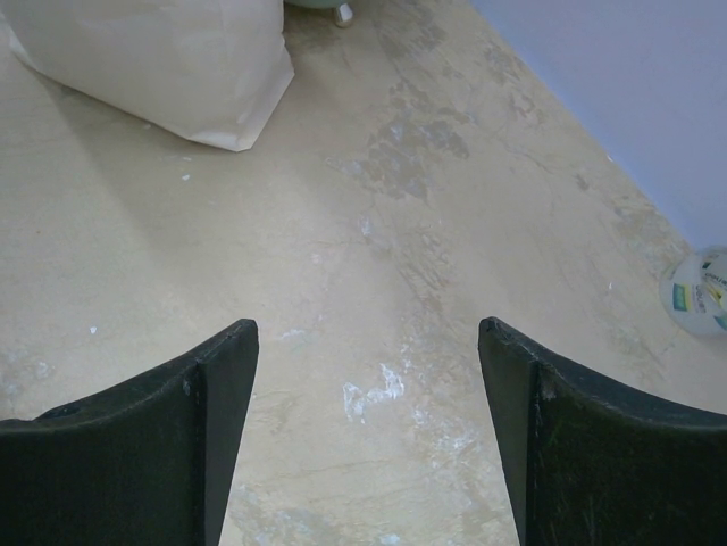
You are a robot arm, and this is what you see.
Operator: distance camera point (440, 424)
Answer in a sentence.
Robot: The depth of point (440, 424) is 40.0 cm.
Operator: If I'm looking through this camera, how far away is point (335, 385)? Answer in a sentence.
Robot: From where the picture was taken, point (335, 385) is about 39.3 cm away.
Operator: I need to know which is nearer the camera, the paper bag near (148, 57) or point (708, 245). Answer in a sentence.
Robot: The paper bag near (148, 57) and point (708, 245) differ in depth, and the closer of them is the paper bag near (148, 57).
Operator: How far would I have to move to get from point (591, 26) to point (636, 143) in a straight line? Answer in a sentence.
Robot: The real-world distance between point (591, 26) and point (636, 143) is approximately 15.2 cm.
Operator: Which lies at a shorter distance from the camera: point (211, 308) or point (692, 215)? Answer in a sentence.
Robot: Between point (692, 215) and point (211, 308), the nearer to the camera turns out to be point (211, 308).
